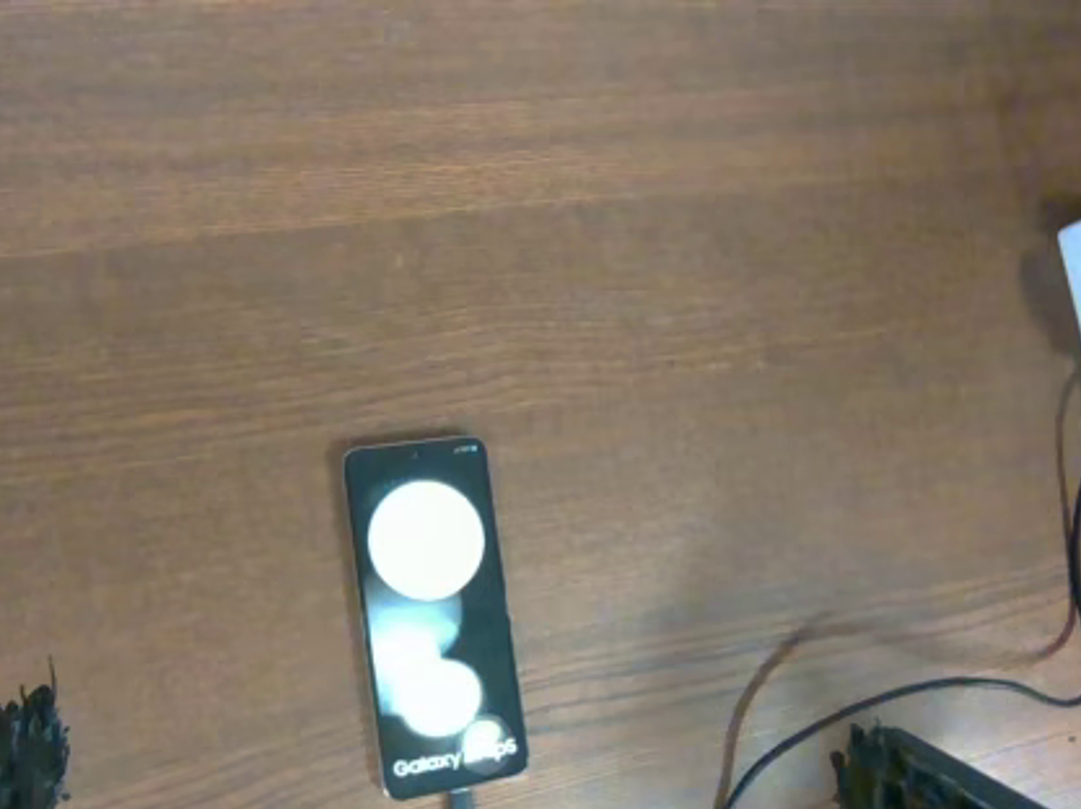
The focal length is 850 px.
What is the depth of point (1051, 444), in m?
0.514
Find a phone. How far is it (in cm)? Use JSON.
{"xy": [418, 483], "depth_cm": 40.7}
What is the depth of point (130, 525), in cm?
38.1
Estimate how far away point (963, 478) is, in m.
0.495
